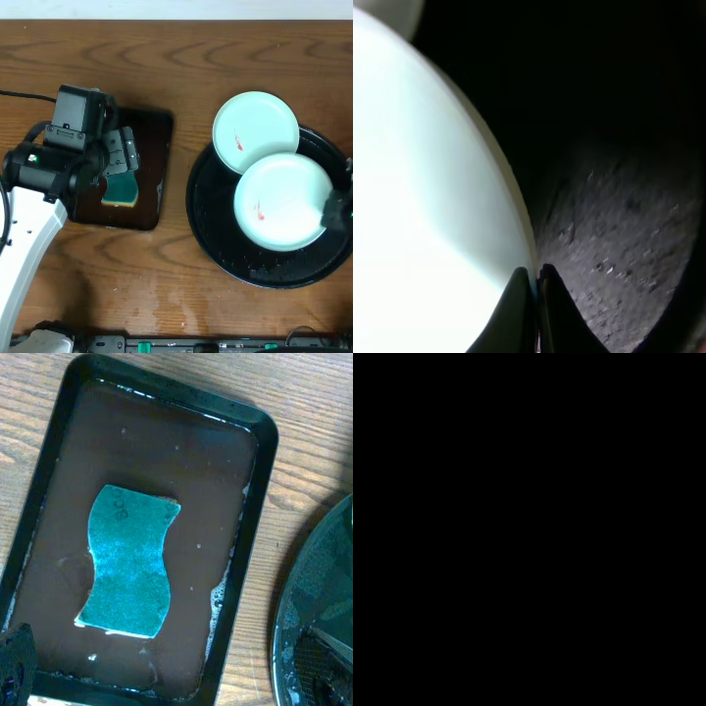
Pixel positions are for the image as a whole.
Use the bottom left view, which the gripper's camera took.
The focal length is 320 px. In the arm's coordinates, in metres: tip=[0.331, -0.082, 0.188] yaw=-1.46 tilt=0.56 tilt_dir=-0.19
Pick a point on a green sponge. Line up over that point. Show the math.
Green sponge: pixel (129, 565)
Going straight down, the gripper lands at: (125, 584)
Gap right in the picture ≈ 0.004 m
Gap up in the picture ≈ 0.018 m
Picture right, in the arm's axes = (cos(yaw), sin(yaw)) = (cos(-1.46), sin(-1.46)) = (0.111, -0.994)
Picture up, in the arm's axes = (-sin(yaw), cos(yaw)) = (0.994, 0.111)
Move = gap right * picture right + gap up * picture up = 0.004 * (0.111, -0.994) + 0.018 * (0.994, 0.111) = (0.018, -0.002) m
New position = tip + move = (0.331, -0.082) + (0.018, -0.002) = (0.349, -0.084) m
Distance to move = sqrt(0.018^2 + (-0.002)^2) = 0.018 m
Lined up already (within 0.02 m)? 0.018 < 0.02, so yes
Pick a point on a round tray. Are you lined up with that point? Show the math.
Round tray: pixel (321, 579)
Going straight down, the gripper lands at: (125, 584)
Gap right in the picture ≈ 0.190 m
Gap up in the picture ≈ 0.004 m
Picture right, in the arm's axes = (cos(yaw), sin(yaw)) = (cos(-1.46), sin(-1.46)) = (0.111, -0.994)
Picture up, in the arm's axes = (-sin(yaw), cos(yaw)) = (0.994, 0.111)
Move = gap right * picture right + gap up * picture up = 0.190 * (0.111, -0.994) + 0.004 * (0.994, 0.111) = (0.025, -0.188) m
New position = tip + move = (0.331, -0.082) + (0.025, -0.188) = (0.356, -0.270) m
Distance to move = sqrt(0.025^2 + (-0.188)^2) = 0.190 m
Lined up (within 0.02 m)? 0.190 >= 0.02, so no
